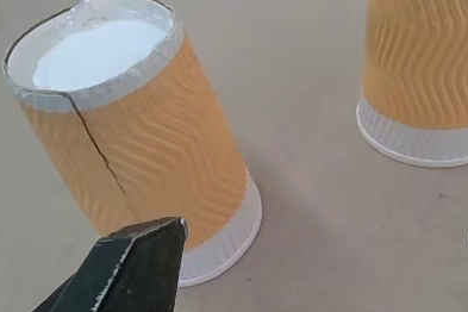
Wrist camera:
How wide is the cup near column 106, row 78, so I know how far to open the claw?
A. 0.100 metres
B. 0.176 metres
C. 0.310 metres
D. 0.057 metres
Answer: D
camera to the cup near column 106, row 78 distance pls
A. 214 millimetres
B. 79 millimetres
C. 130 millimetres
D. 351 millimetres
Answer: C
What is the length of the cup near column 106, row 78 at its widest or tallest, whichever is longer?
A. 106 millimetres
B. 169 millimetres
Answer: A
